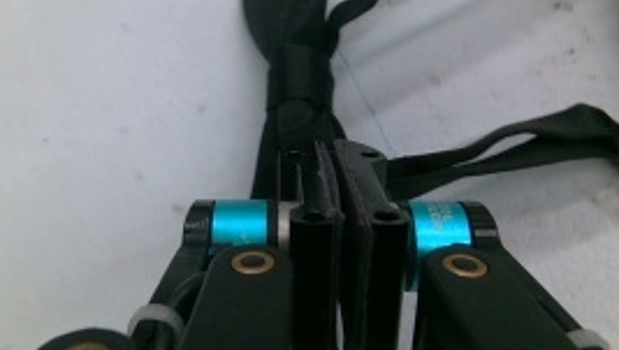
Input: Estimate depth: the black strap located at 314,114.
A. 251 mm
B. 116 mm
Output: B.
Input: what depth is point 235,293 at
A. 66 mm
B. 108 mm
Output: A.
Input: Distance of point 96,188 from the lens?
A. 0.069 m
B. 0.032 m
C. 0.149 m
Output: C.
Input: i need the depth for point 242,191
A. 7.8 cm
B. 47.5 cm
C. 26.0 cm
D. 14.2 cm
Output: D.
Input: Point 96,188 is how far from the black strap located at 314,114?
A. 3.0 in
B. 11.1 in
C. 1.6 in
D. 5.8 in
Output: A.
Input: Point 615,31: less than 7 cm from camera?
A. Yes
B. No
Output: B.
